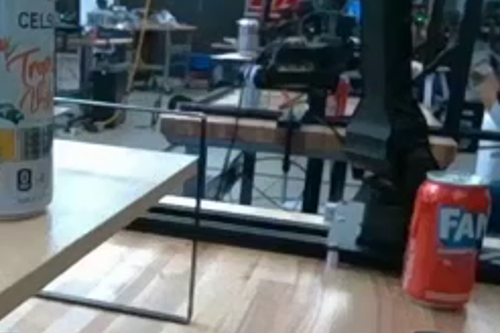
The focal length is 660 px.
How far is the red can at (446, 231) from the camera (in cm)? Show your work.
True size ≈ 13.0 cm
Edge pixels: (431, 305), (460, 172)
Size in pixels = √((460 − 431)² + (305 − 172)²) = 136 px
Distance from the camera = focal length × true size ÷ size in pixels = 660 × 13.0 ÷ 136 = 63.1 cm
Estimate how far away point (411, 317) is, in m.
0.61
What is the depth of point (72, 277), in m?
0.66
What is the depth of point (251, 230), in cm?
79.0
